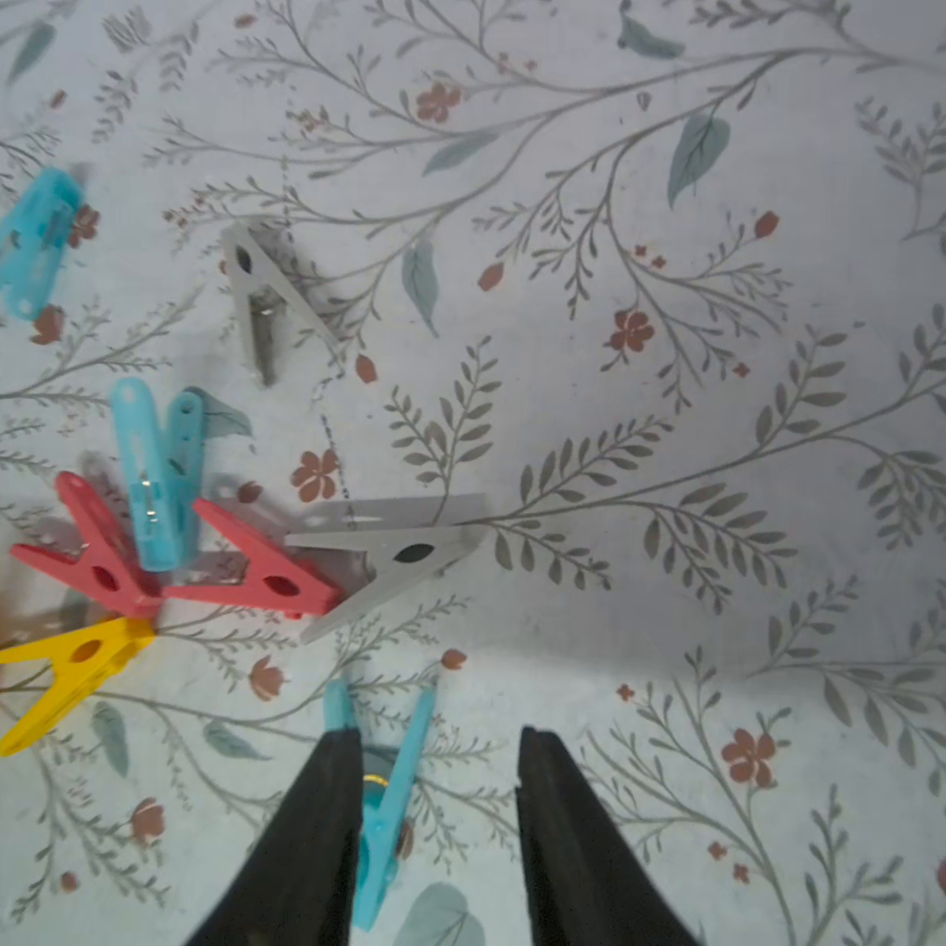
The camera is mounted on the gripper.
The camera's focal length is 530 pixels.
If the aim is to nudge the yellow clothespin near (94, 652) so it ends up further from the grey clothespin near (262, 287), should the gripper contact the yellow clothespin near (94, 652) on its left or right side from the camera's perspective?
right
For someone standing across from the camera and looking straight back at it, is the grey clothespin near (262, 287) to the left or right of the yellow clothespin near (94, 652)?
left
